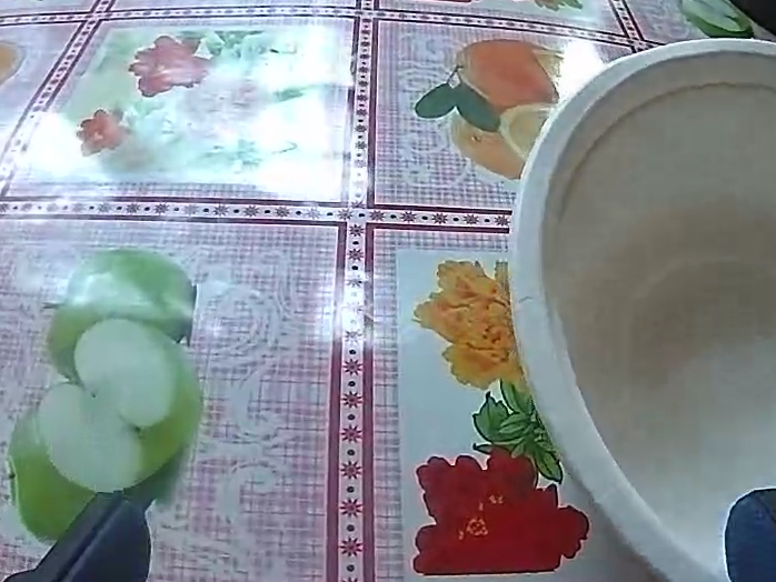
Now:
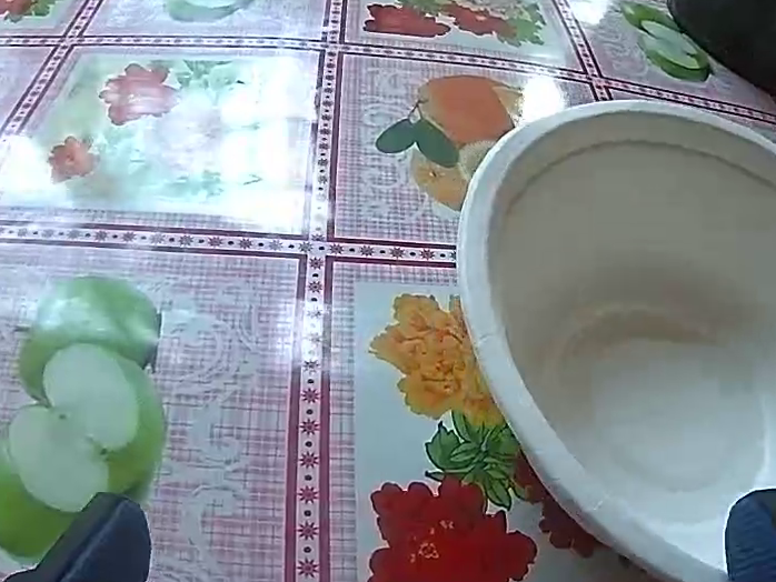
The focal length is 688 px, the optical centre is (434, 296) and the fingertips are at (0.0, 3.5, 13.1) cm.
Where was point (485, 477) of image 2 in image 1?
[535, 449]
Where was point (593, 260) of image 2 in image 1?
[664, 216]
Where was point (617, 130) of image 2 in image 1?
[698, 73]
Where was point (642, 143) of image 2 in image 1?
[725, 87]
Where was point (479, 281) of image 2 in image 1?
[532, 243]
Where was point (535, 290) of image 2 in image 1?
[599, 250]
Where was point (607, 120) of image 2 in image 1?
[688, 63]
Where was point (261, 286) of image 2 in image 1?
[300, 255]
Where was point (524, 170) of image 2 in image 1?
[596, 120]
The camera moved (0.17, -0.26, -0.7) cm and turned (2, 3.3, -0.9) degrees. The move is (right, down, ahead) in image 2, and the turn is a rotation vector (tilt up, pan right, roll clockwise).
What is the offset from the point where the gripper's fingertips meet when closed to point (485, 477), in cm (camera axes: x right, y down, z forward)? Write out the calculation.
Match in image 1: (535, 449)
Lens distortion: small
Without the rotation = (535, 449) rotated by (-2, -3.3, 0.9) degrees = (493, 475)
Disparity in x = 493 - 485 = 8 px, too small to triangulate
Depth ~ 17.0 cm
Right of the camera = (x - centre x) * depth / focal length = (485 - 434) * 17.0 / 688 = 1.3 cm
Down from the camera = (y - centre y) * depth / focal length = (477 - 296) * 17.0 / 688 = 4.5 cm
From the fingertips = (right, down, depth) - fingertips = (1.3, 4.5, 17.0) - (0.0, 3.5, 13.1) = (1.3, 1.0, 3.9) cm
Between the fingers? no
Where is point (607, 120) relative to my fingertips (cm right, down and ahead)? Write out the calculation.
Match in image 1: (688, 63)
Lens distortion: too large to triangulate
Depth ~ 18.3 cm
Right of the camera ~ 4.8 cm
Down from the camera ~ -4.9 cm
From the fingertips = (right, down, depth) - fingertips = (4.8, -4.9, 18.3) - (0.0, 3.5, 13.1) = (4.8, -8.4, 5.2) cm
Between the fingers? no
